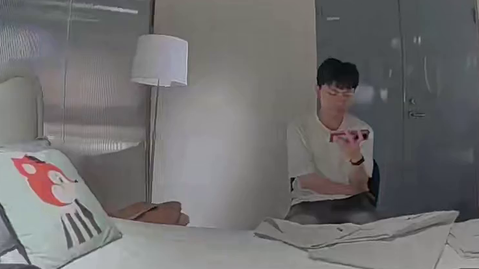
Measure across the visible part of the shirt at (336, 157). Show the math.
Actual span ≈ 40.1 cm
Endpoints: (288, 159), (372, 156)
Span in pixels = sqrt((372 - 288)^2 + (159 - 156)^2) = 84 px
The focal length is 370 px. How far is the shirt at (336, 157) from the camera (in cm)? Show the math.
Depth = focal length * actual span / span in pixels = 370 * 40.1 / 84 = 176.6 cm
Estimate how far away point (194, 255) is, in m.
1.062
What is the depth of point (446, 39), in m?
2.812
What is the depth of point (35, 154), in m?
1.069
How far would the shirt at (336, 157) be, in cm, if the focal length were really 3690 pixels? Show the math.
Depth = focal length * actual span / span in pixels = 3690 * 40.1 / 84 = 1761.5 cm
